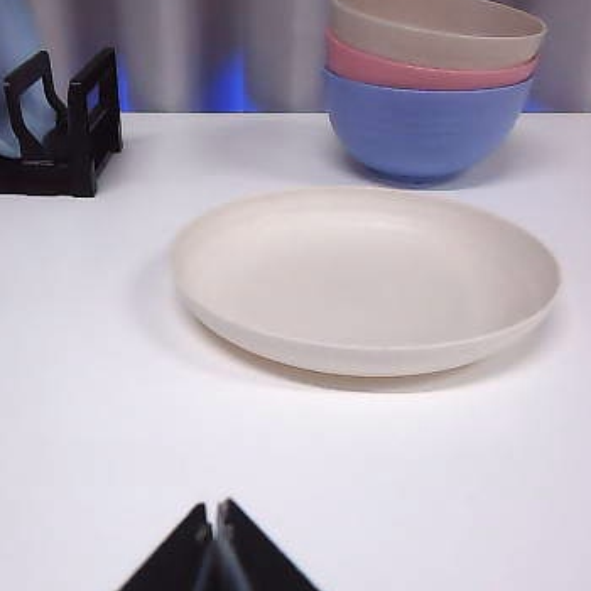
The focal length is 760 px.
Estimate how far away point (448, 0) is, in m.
0.582
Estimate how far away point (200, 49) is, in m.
0.725
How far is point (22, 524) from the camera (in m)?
0.281
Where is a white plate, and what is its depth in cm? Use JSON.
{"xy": [347, 281], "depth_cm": 43.3}
